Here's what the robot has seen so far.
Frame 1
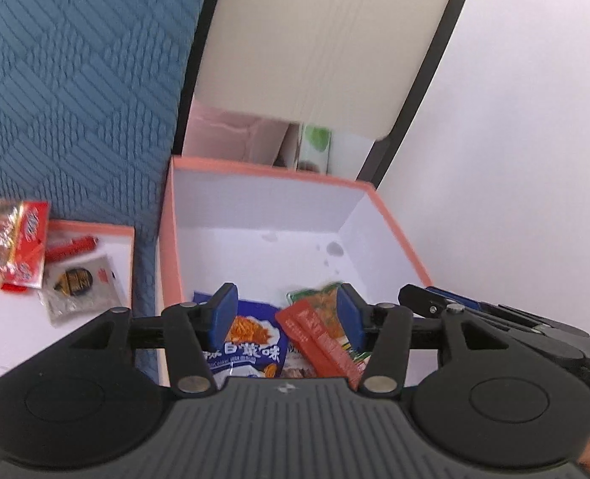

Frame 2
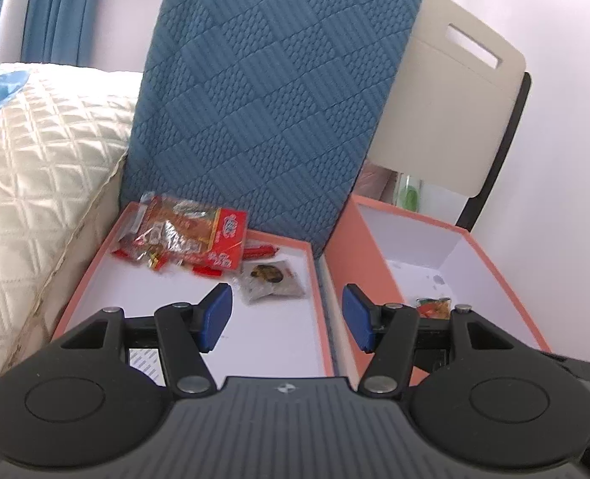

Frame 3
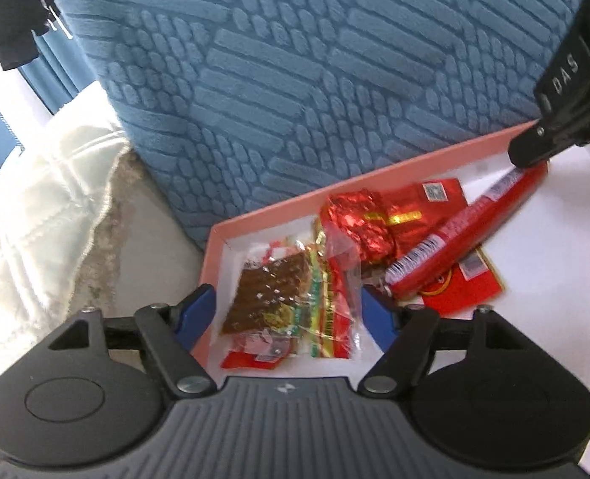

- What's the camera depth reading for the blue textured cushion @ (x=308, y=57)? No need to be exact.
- Roughly 158 mm.
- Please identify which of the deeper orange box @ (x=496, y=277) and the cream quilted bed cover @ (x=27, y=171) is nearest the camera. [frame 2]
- The cream quilted bed cover.
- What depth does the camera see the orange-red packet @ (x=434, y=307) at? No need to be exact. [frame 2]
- Roughly 519 mm.
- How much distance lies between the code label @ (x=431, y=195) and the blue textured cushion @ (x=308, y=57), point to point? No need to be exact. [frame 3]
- Roughly 113 mm.
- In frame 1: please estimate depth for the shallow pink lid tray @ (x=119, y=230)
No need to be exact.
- Roughly 367 mm.
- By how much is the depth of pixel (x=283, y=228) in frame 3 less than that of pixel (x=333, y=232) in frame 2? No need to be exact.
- 329 mm.
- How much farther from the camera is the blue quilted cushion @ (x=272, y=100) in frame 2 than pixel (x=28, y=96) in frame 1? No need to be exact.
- 210 mm.
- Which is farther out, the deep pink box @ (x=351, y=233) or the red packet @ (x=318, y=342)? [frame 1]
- The deep pink box.
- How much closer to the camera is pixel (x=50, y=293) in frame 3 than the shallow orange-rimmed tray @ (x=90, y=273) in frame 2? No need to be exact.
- 237 mm.
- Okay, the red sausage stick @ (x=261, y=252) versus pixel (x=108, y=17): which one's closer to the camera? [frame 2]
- The red sausage stick @ (x=261, y=252).
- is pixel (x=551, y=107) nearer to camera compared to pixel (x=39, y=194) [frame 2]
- Nope.
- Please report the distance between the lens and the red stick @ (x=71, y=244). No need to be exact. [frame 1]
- Roughly 334 mm.
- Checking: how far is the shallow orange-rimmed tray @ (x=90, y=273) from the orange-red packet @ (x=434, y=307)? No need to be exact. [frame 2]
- Roughly 534 mm.
